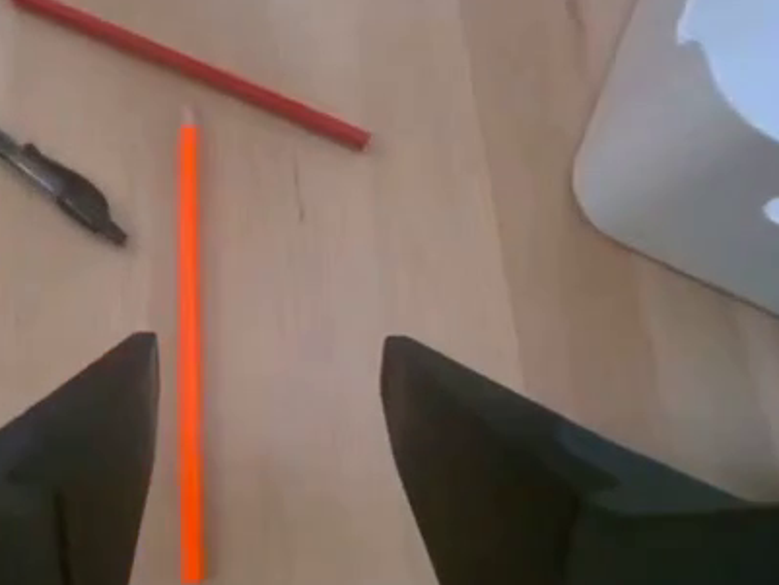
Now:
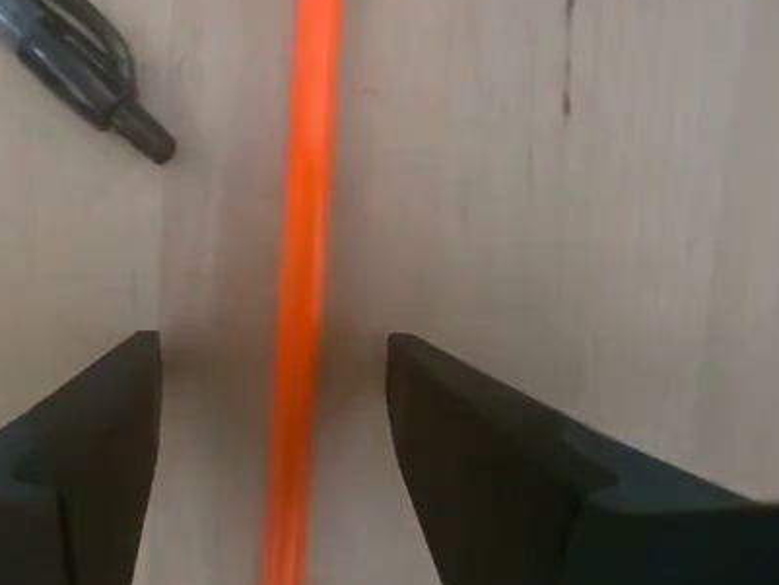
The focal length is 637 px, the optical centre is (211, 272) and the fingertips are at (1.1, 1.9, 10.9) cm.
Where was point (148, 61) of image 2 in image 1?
[114, 202]
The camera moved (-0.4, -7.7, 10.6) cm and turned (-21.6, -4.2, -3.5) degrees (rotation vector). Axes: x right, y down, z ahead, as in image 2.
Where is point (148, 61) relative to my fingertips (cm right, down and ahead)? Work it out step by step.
Same point in image 1: (114, 202)
Lens distortion: small
With the camera's turn undone = (114, 202) rotated by (21.6, 4.2, 3.5) degrees = (166, -68)
Parallax in y = -68 − 61 = -129 px
Pixels from centre = -68 − 272 = -340 px
Depth = (focal length × move down − pixels from centre × move ahead) ÷ parallax = (637 × (-7.7) − (-340) × 10.6) ÷ (-129) = (-4904.9 − (-3604)) ÷ (-129) = -1300.9 ÷ (-129) = 10.1 cm
Right of the camera = (x − centre x) × depth ÷ focal length = (148 − 211) × 10.1 ÷ 637 = -1.0 cm
Down from the camera = (y − centre y) × depth ÷ focal length = (61 − 272) × 10.1 ÷ 637 = -3.3 cm
Offset = (right, down, depth) − fingertips = (-1.0, -3.3, 10.1) − (1.1, 1.9, 10.9) = (-2.1, -5.2, -0.8) cm
Between the fingers? no
